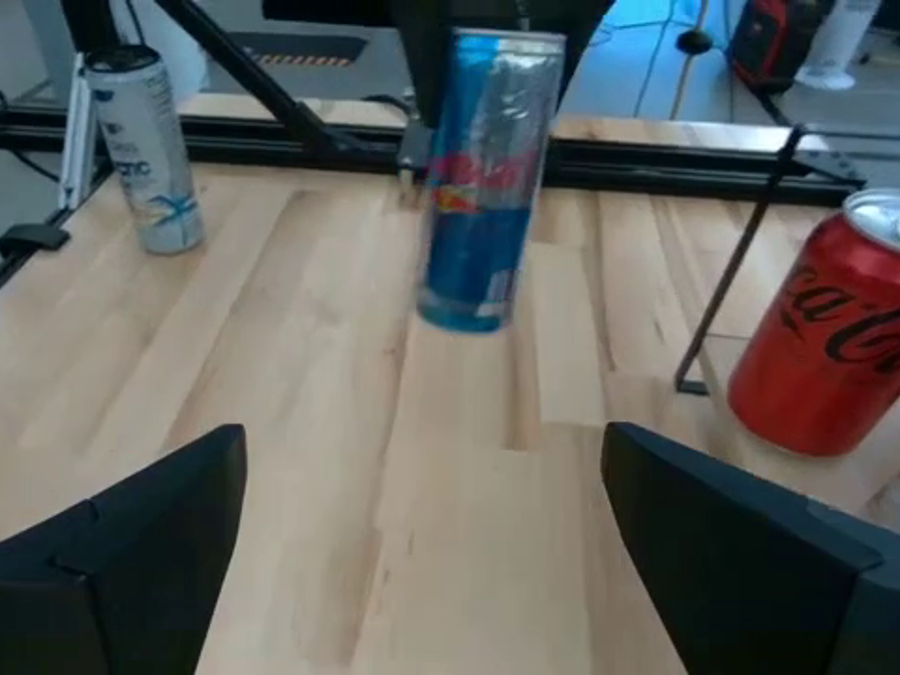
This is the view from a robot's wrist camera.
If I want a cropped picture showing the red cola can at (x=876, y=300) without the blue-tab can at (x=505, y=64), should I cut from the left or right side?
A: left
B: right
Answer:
A
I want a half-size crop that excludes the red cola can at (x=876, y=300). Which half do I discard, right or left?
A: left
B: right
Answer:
B
